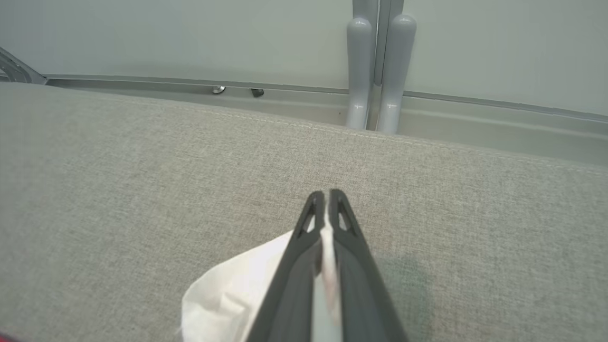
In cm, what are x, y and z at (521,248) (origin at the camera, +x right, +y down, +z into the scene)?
(11.3, 4.0, 12.7)

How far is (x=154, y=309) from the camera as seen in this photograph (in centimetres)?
13.9

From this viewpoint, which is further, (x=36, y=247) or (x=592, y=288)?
(x=36, y=247)

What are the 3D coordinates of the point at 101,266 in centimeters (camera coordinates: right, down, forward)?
(-12.0, 5.7, 15.5)

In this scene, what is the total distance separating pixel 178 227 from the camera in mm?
158

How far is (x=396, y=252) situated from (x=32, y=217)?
24.4 cm

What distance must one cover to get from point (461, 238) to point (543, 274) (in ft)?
0.132

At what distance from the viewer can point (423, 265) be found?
0.426 ft

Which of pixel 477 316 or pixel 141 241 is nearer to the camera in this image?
pixel 477 316

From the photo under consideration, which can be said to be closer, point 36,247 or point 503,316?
point 503,316

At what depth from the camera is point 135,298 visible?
0.470 feet

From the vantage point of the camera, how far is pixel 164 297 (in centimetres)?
14.1

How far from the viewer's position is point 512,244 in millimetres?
129

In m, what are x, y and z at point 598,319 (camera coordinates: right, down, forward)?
(0.138, 0.069, 0.107)

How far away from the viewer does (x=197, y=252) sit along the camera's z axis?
149 mm

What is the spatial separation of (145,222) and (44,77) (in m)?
0.813

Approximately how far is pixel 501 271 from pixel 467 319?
3.0 cm

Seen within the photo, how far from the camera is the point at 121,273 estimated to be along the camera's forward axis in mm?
151

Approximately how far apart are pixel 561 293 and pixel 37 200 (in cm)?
32.6

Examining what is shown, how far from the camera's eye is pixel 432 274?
0.127m

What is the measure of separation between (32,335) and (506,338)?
254 millimetres
